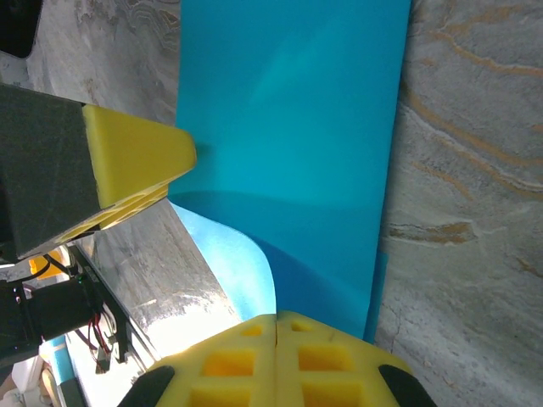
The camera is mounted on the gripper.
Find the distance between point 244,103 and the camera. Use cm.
13.8 centimeters

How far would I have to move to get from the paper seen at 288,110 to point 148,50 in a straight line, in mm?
130 millimeters

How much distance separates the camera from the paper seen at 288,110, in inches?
4.8 inches

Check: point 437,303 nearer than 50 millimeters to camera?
No

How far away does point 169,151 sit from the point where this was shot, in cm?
12.6 centimeters

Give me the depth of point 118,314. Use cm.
35.7 centimeters

